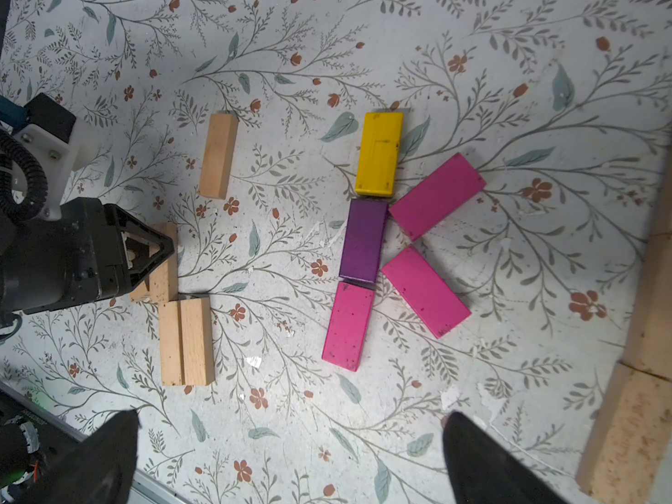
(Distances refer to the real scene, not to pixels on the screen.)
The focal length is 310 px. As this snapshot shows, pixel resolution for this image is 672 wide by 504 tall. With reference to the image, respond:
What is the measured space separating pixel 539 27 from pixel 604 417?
0.804 feet

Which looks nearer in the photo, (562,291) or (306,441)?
(562,291)

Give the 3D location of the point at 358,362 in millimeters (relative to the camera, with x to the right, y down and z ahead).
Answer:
(16, 80, 243)

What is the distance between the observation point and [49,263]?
171 mm

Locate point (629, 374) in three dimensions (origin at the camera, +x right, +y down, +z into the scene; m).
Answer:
(0.169, 0.067, 0.207)

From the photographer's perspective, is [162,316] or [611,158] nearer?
[611,158]

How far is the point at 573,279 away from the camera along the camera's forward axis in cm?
22.8

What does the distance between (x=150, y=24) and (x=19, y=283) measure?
1.051 feet

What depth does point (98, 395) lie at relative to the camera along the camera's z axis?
12.41 inches

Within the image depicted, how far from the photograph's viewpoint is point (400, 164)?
10.16 inches

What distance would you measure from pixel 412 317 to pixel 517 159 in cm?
12.9

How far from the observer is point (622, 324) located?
0.22 m

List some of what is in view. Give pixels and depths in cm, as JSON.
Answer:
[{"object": "yellow block", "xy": [379, 153], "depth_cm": 24.7}, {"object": "slanted magenta block", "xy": [438, 196], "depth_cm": 23.6}, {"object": "mat", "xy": [294, 56], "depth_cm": 28.6}]

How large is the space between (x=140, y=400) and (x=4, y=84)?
49.0 cm

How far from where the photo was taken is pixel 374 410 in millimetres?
249

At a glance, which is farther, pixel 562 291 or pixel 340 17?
pixel 340 17

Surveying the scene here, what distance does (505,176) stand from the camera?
241 millimetres

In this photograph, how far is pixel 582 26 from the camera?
236mm
